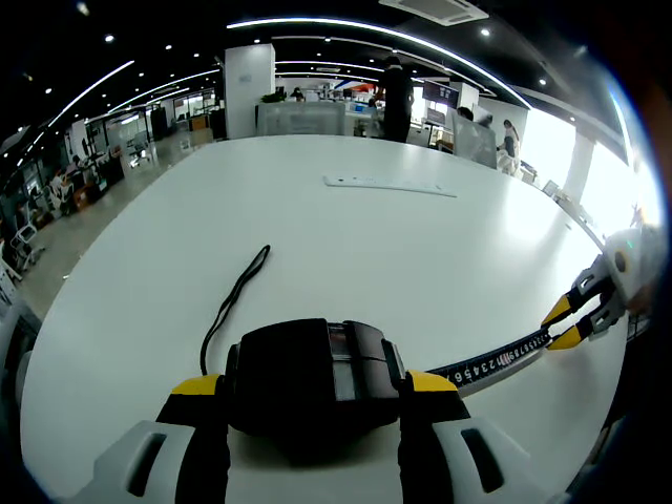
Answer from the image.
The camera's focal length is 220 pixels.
Along the optical axis, the surface at (242, 102) is offset behind the tape measure at pixel (303, 379) by 371.7 centimeters.
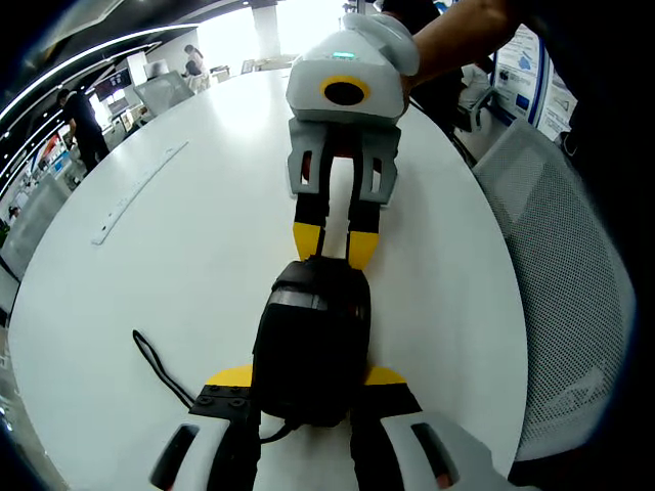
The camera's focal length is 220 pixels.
Along the optical axis, the strap at pixel (155, 360) is offset behind the tape measure at pixel (312, 343) by 6.4 centimeters.
